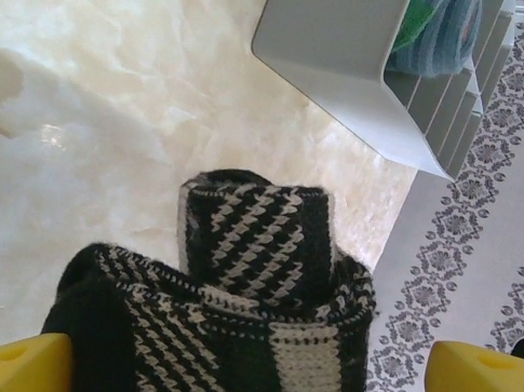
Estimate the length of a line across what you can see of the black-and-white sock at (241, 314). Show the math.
Actual size ≈ 6.7 cm
Edge pixels: (49, 314), (372, 314)
Size in the image = 372 − 49 = 323 px
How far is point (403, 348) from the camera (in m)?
0.65
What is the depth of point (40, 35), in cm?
14.9
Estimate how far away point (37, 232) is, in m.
0.17
